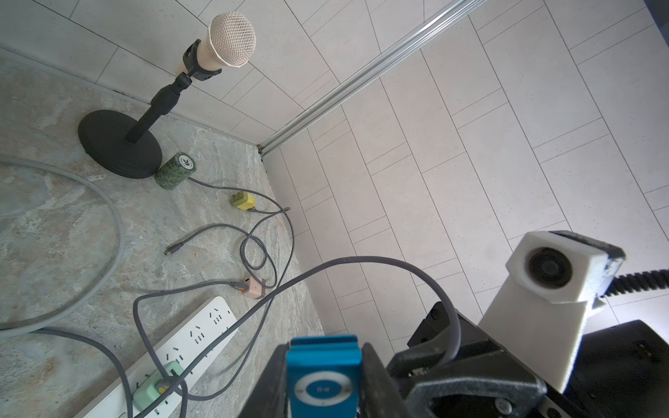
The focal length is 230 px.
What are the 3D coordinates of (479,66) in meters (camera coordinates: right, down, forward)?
(0.389, -0.360, 0.585)

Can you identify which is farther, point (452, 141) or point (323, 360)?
point (452, 141)

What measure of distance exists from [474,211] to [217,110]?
702mm

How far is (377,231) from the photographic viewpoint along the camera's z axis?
701 mm

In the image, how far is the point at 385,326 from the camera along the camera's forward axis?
70.5 centimetres

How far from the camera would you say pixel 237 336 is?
45.0 centimetres

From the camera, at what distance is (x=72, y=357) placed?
0.261 meters

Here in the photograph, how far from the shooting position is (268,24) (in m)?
0.446

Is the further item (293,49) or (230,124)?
(230,124)

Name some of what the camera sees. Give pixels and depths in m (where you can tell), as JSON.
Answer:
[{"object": "green roll", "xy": [176, 171], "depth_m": 0.407}, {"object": "dark grey cable", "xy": [362, 259]}, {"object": "green charger", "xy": [153, 389], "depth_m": 0.255}]

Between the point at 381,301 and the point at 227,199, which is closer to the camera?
the point at 227,199

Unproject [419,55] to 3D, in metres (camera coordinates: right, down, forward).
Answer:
(0.257, -0.418, 0.633)

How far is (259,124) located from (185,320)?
1.777 feet

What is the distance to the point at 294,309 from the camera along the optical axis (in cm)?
62.4

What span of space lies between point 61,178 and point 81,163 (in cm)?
3.6

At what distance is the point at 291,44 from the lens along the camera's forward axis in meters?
0.504

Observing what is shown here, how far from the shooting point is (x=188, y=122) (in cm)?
54.6

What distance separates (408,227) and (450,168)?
182mm
